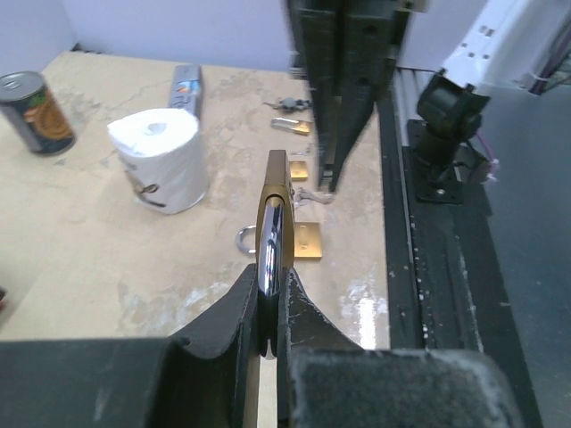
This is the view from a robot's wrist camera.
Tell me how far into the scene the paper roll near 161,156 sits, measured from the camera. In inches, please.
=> 16.7 inches.
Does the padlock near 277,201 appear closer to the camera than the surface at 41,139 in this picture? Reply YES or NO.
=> YES.
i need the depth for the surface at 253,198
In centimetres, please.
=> 52.9 centimetres.
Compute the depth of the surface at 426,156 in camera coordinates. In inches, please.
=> 22.1 inches.
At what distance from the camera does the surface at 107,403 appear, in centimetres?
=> 3.0 centimetres.
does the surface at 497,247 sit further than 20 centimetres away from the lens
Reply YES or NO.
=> YES.
